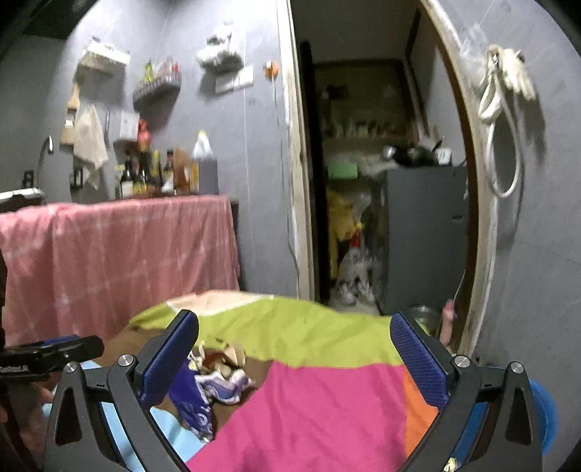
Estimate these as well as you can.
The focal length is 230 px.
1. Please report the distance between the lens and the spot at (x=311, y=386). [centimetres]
21.5 cm.
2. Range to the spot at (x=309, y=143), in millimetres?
About 835 mm.
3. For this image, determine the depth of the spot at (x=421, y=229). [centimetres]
Maybe 99.3 cm.
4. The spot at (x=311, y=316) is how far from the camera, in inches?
15.1 in or so.
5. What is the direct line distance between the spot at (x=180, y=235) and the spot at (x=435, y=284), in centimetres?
About 115.5 cm apart.
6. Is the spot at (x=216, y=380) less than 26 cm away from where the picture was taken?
Yep.
